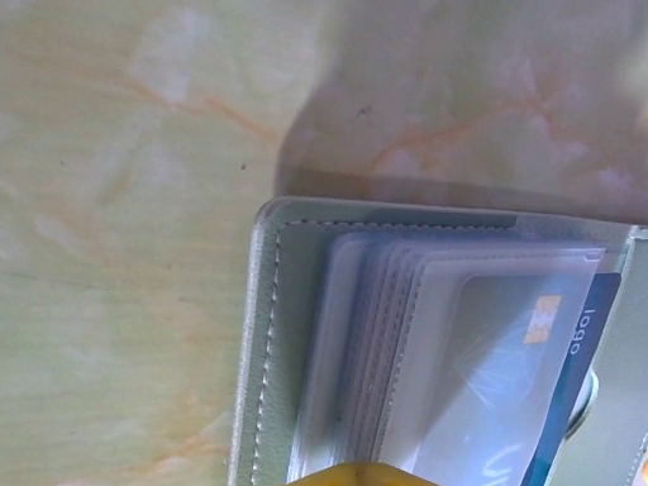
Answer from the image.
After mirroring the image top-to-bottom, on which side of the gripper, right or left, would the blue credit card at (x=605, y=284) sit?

right

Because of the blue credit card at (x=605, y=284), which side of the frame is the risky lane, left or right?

right

